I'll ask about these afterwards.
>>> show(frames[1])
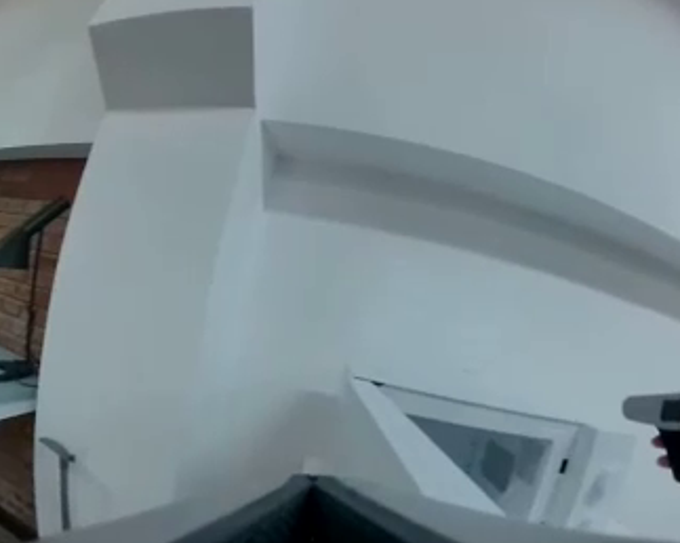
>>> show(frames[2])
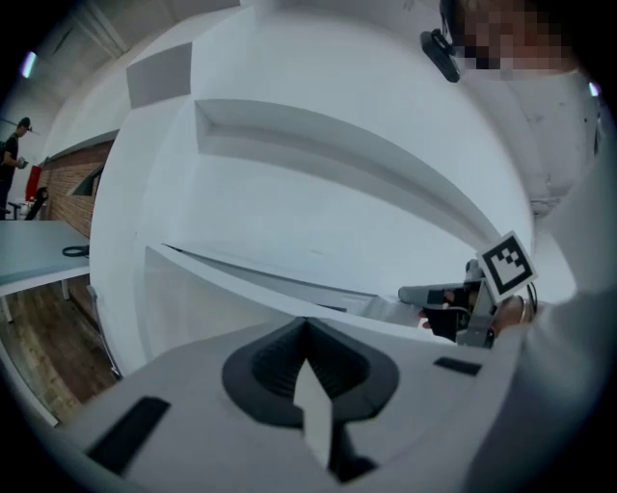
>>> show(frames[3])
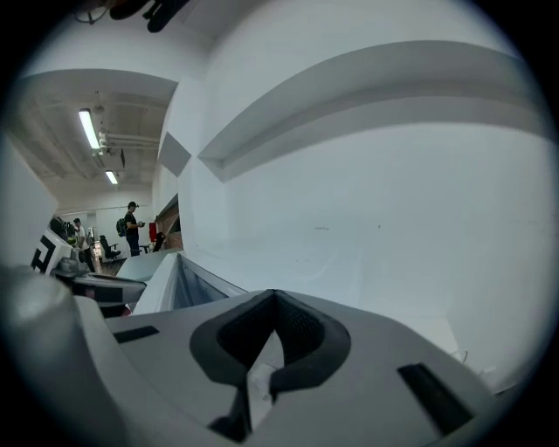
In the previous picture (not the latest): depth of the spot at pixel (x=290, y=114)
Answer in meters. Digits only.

0.388

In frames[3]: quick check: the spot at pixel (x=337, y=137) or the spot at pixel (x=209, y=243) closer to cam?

spot at pixel (x=337, y=137)

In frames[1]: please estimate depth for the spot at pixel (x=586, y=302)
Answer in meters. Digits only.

0.751

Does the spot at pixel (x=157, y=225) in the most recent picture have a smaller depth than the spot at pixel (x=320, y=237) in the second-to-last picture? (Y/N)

N

